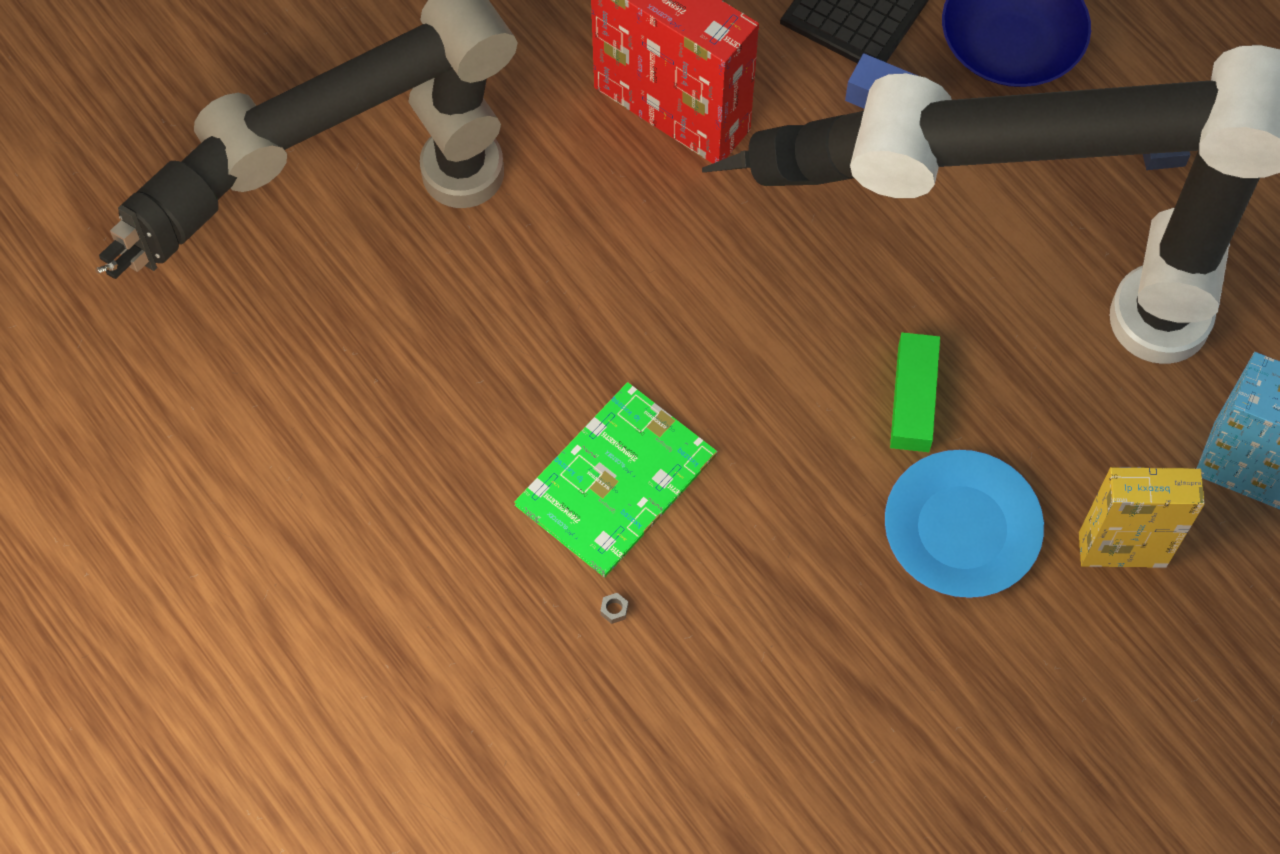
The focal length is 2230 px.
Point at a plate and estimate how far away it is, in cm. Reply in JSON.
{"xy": [964, 523], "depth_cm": 230.9}
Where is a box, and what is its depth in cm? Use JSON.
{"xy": [1140, 516], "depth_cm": 216.6}
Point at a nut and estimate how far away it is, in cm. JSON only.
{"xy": [617, 616], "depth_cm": 225.8}
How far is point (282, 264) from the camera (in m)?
2.440
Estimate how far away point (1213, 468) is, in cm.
230.5
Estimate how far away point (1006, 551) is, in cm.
229.3
